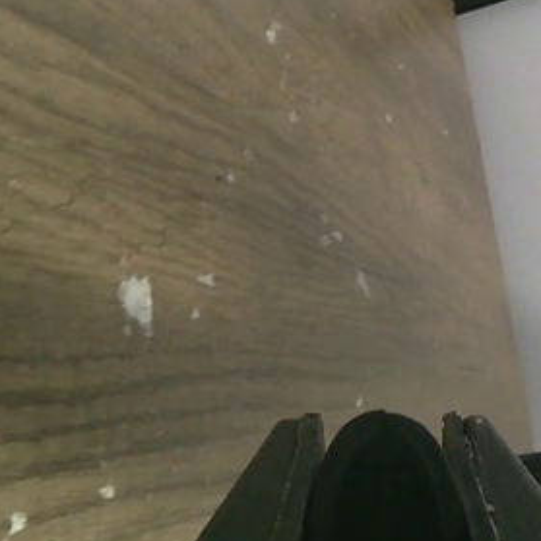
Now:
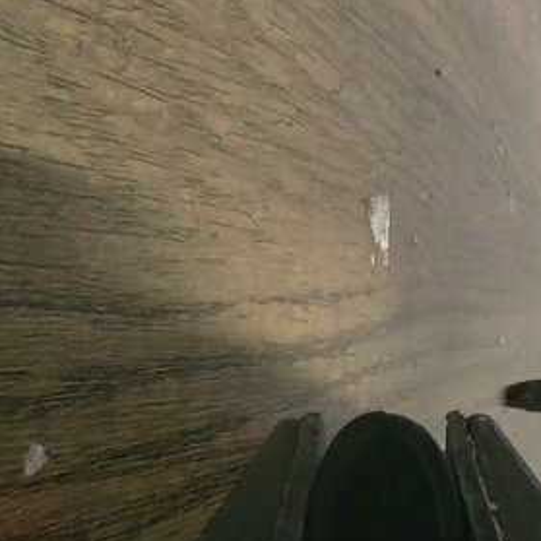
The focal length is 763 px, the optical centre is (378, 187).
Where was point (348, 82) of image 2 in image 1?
[80, 196]
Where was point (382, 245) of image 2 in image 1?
[142, 319]
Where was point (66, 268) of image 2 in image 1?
out of view
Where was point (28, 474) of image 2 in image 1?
out of view
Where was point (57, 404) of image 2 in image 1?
out of view
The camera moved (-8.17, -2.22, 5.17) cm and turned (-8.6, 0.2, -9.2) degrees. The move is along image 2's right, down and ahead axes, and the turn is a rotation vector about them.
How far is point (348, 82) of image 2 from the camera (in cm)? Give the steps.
In image 1: (80, 196)
Lens distortion: small
Without the rotation = (80, 196) rotated by (8.6, -0.2, 9.2) degrees = (84, 32)
Disparity in x = 84 - 348 = -264 px
Pixels from centre = 84 - 378 = -294 px
Depth = (focal length · move right - pixels from centre · move ahead) / disparity = (763 · (-8.17) - (-294) · 5.17) / (-264) = (-6233.71 - (-1519.98)) / (-264) = -4713.73 / (-264) = 17.9 cm
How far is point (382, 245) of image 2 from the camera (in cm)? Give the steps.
In image 1: (142, 319)
Lens distortion: small
Without the rotation = (142, 319) rotated by (8.6, -0.2, 9.2) degrees = (133, 165)
Disparity in x = 133 - 382 = -249 px
Pixels from centre = 133 - 378 = -245 px
Depth = (focal length · move right - pixels from centre · move ahead) / disparity = (763 · (-8.17) - (-245) · 5.17) / (-249) = (-6233.71 - (-1266.65)) / (-249) = -4967.06 / (-249) = 19.9 cm
